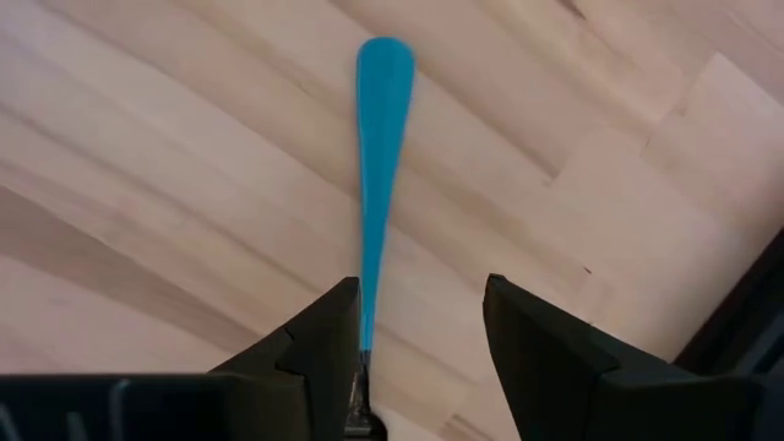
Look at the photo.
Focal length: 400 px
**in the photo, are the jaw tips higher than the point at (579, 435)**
yes

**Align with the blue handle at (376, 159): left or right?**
left

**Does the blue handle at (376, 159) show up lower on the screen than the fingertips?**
no

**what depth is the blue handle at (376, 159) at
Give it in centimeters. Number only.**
14.5

